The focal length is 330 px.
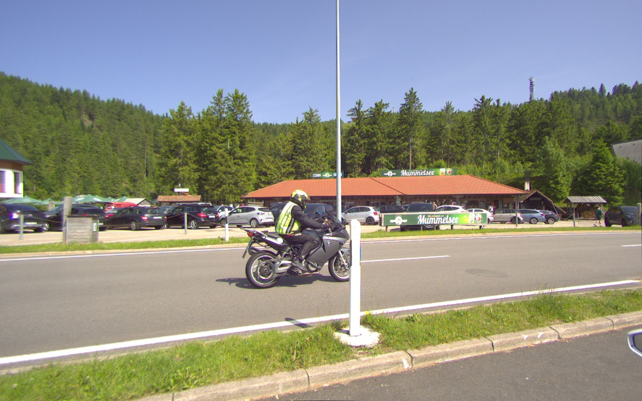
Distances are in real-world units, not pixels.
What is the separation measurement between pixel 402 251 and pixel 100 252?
8360 mm

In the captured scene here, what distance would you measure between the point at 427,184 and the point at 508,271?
1618 inches

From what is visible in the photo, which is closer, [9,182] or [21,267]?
[21,267]

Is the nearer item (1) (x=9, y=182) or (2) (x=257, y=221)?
(2) (x=257, y=221)

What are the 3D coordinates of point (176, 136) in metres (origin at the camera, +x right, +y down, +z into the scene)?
(-24.35, -10.57, 54.53)

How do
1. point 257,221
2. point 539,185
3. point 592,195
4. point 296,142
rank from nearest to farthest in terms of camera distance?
point 257,221, point 592,195, point 539,185, point 296,142

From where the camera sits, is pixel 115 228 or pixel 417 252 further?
pixel 115 228

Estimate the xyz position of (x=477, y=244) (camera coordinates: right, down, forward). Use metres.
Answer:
(5.13, 1.34, 10.94)

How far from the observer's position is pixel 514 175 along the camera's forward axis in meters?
52.1

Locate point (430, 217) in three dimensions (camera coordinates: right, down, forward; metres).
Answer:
(4.83, 0.64, 14.87)

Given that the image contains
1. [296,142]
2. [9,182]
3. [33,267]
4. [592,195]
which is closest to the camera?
[33,267]

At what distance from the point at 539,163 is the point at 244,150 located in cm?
4626

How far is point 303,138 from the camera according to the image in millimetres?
71995

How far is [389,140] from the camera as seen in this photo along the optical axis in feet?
257

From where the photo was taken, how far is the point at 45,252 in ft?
28.9

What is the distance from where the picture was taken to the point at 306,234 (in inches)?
222

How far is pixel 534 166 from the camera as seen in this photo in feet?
180

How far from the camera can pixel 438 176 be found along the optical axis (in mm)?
48498

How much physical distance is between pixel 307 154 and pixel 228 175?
82.1ft

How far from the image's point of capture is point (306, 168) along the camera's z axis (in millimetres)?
76741

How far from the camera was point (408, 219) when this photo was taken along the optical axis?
1444 centimetres

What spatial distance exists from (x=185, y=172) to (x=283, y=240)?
55.1m

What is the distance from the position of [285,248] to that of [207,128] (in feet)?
177
